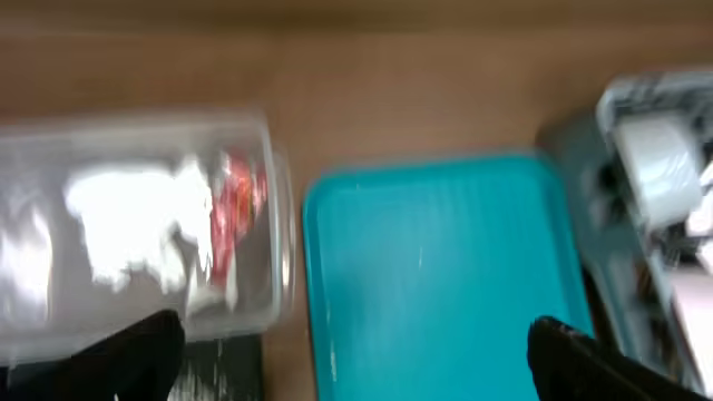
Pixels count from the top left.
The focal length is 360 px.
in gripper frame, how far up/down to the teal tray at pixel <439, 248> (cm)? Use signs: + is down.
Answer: 16.1
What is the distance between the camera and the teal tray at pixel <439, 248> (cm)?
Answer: 41.9
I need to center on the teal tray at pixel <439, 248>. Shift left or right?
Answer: right
